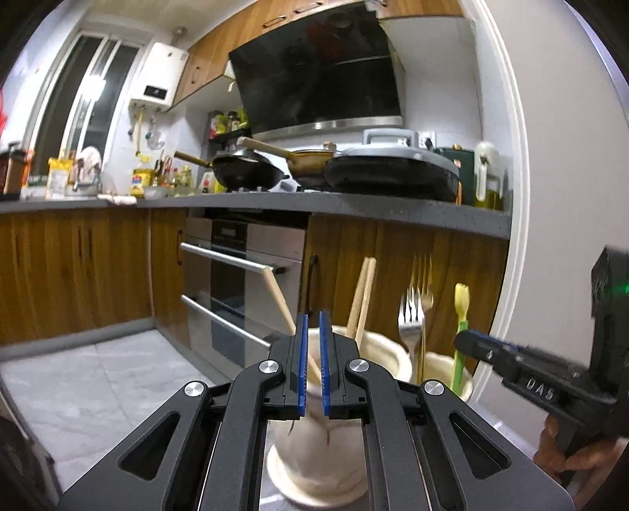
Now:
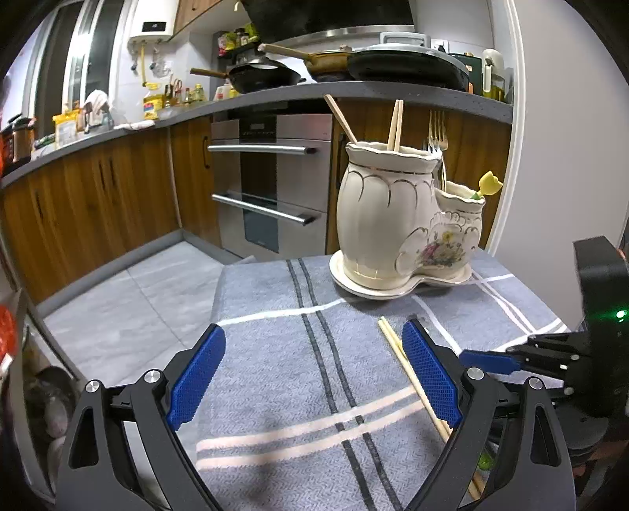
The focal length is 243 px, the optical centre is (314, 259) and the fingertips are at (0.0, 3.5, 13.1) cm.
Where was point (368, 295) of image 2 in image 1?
[310, 505]
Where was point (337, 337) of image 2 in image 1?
out of view
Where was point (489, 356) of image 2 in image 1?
out of view
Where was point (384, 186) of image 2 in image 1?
[321, 430]
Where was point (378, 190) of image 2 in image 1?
[313, 433]
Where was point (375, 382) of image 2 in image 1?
out of view
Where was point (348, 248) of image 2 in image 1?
[286, 460]
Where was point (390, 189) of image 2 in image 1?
[330, 433]
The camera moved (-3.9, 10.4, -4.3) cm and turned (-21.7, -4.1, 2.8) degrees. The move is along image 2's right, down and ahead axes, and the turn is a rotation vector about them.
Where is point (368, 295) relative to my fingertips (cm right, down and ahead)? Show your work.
Match in image 1: (310, 505)
Lens distortion: too large to triangulate
Estimated depth ≈ 22.6 cm
Right of the camera = (x - centre x) * depth / focal length = (368 - 314) * 22.6 / 243 = 5.0 cm
Down from the camera = (y - centre y) * depth / focal length = (295 - 259) * 22.6 / 243 = 3.3 cm
Offset = (right, down, depth) - fingertips = (5.0, 3.3, 22.6) - (0.0, 3.5, 13.1) = (5.0, -0.2, 9.5) cm
Between the fingers? no
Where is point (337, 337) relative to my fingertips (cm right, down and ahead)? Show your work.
Match in image 1: out of view, so can't triangulate
Estimated depth ≈ 20.6 cm
Right of the camera ≈ 2.0 cm
Down from the camera ≈ 6.8 cm
Offset = (right, down, depth) - fingertips = (2.0, 6.8, 20.6) - (0.0, 3.5, 13.1) = (2.0, 3.3, 7.5) cm
Between the fingers? no
